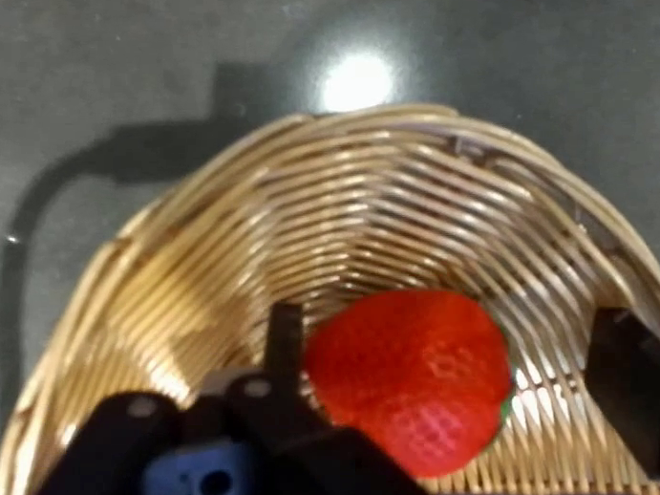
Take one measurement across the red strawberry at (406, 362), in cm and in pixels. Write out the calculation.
Actual size ≈ 4.4 cm
Endpoints: (336, 314), (499, 427)
Apparent size = √((499 − 336)² + (427 − 314)²) = 198 px
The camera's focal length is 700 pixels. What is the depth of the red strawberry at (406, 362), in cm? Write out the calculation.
Distance = focal length × actual size / apparent size = 700 × 4.4 / 198 = 15.6 cm
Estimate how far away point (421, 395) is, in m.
0.150
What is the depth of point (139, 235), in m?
0.133
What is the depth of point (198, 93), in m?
0.191
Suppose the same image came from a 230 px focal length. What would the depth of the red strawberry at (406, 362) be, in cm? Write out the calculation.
Distance = focal length × actual size / apparent size = 230 × 4.4 / 198 = 5.1 cm
